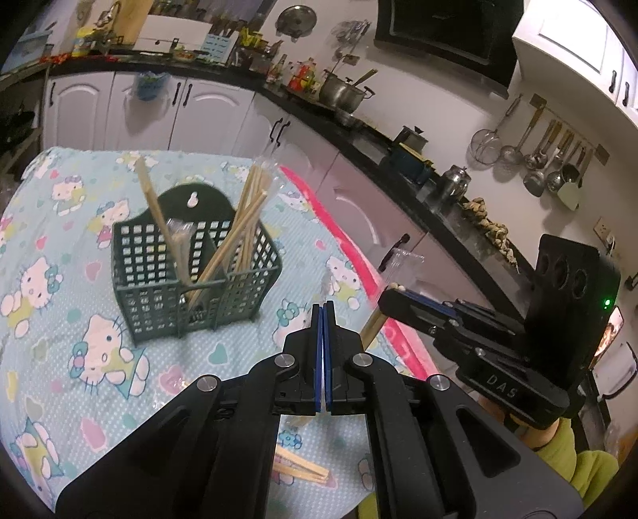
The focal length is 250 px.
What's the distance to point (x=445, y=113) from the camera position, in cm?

That's 92.9 centimetres.

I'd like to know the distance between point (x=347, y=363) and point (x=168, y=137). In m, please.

Close to 1.456 metres.

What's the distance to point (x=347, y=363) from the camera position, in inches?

It's 3.0 inches away.

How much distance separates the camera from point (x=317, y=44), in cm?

Estimated at 142.0 centimetres.

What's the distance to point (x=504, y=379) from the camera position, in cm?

I'd estimate 7.9 centimetres.

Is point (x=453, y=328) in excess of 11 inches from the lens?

no

